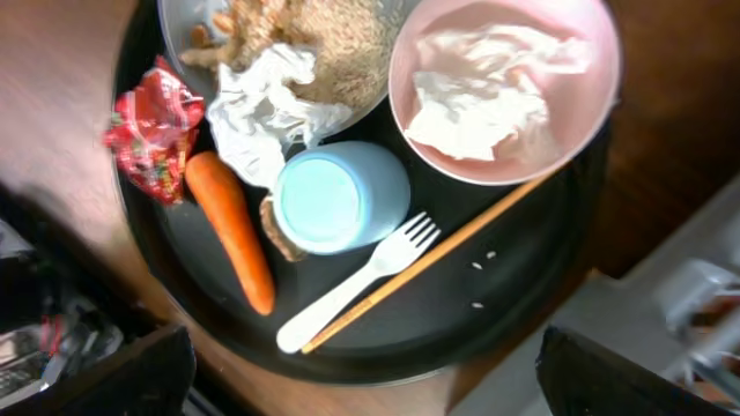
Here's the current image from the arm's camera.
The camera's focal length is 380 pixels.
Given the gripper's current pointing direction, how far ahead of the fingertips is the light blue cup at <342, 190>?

11 cm

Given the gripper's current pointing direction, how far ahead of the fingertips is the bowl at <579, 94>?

15 cm

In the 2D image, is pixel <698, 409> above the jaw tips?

no

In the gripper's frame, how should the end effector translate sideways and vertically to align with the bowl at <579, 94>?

right 12 cm, up 4 cm

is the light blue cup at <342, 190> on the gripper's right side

no

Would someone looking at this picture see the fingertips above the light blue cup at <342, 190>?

no

